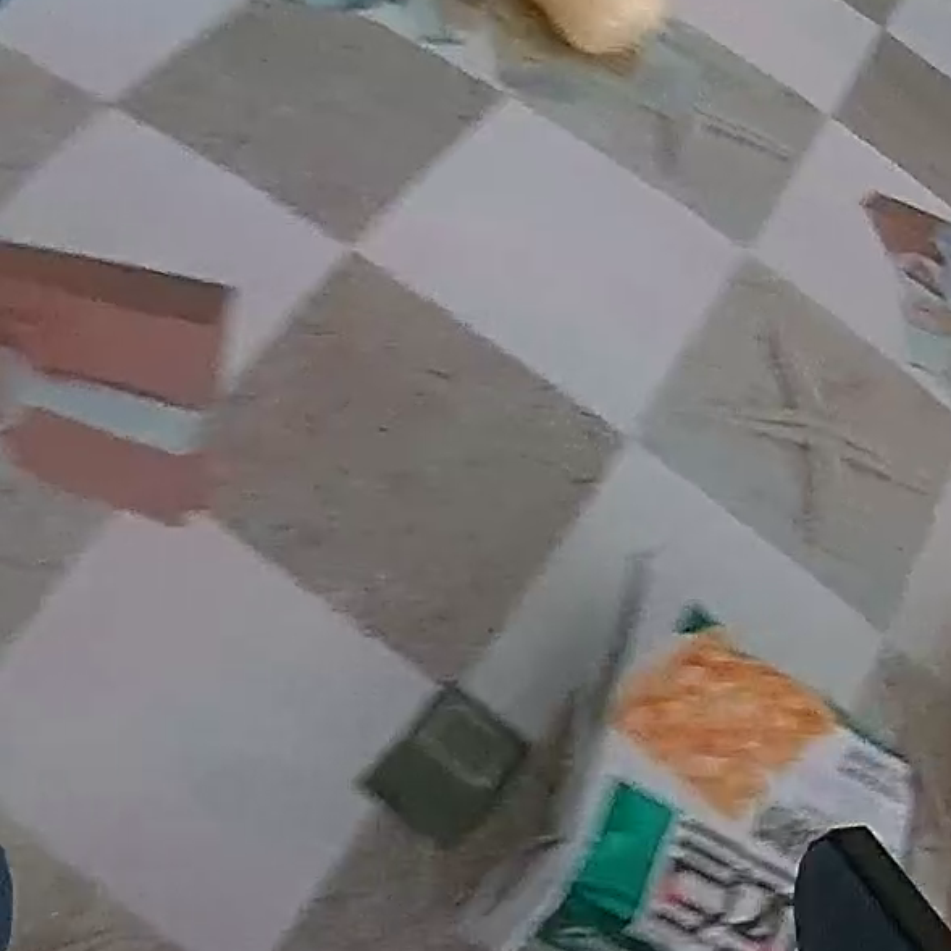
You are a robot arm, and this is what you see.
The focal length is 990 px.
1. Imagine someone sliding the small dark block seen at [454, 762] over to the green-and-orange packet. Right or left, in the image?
Right
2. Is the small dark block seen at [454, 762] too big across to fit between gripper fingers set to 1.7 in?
Nope
